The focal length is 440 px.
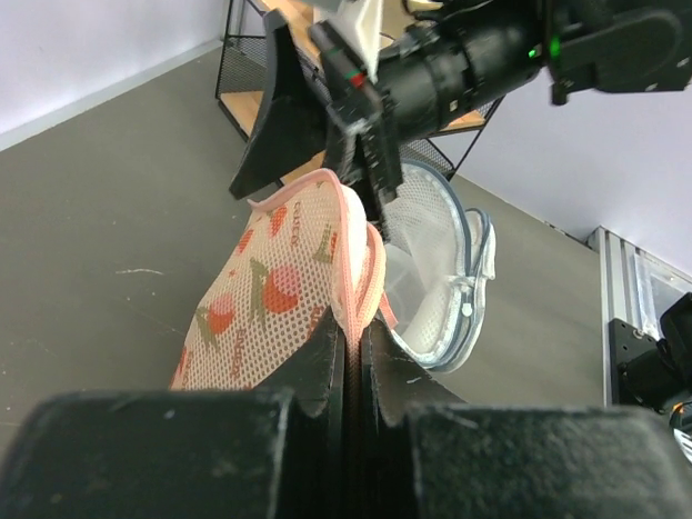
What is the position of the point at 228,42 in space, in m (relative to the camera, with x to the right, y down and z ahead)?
(-0.207, -0.380, 0.760)

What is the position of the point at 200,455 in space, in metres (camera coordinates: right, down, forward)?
(-0.011, 0.014, 0.032)

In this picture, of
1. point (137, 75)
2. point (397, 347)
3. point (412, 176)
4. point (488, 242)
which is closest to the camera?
point (397, 347)

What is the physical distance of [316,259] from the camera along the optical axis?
165 millimetres

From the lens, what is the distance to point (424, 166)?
0.403 metres

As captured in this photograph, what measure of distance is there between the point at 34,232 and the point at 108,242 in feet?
0.204

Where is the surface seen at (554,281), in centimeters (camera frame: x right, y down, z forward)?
(29.7, 3.2, 61.0)

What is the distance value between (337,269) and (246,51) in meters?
0.717

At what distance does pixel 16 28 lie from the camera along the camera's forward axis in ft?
1.439

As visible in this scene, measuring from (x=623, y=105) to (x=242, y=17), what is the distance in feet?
2.051

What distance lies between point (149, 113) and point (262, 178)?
1.099 feet

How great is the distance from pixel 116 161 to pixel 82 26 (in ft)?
0.553

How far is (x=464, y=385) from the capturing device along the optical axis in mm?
450

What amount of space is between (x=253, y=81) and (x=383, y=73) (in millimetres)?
508

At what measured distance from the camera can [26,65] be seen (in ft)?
1.532

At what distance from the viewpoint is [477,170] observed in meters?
0.747

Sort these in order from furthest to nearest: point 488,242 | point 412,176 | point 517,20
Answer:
point 412,176 > point 488,242 > point 517,20

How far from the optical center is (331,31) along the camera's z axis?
22.1 cm

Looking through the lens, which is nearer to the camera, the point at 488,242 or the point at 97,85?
the point at 488,242

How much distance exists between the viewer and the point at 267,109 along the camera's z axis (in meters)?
0.277

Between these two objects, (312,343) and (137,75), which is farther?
(137,75)

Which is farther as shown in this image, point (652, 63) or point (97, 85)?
point (97, 85)

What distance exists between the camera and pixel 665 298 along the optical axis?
0.674 meters
